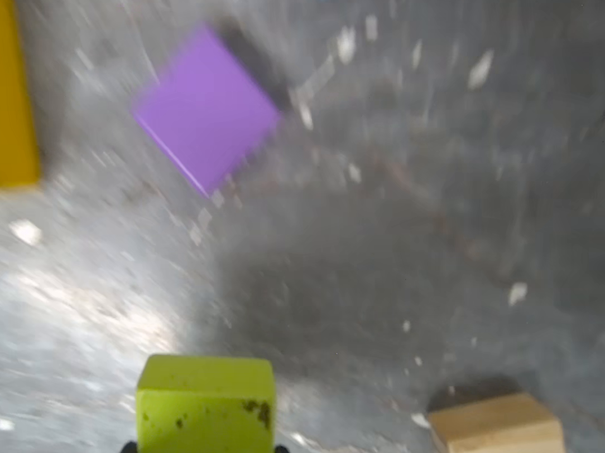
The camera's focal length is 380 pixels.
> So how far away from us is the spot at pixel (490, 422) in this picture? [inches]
I'd estimate 4.9 inches.
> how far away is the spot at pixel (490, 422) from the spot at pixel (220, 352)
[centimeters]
Best guess: 8.3 centimeters.
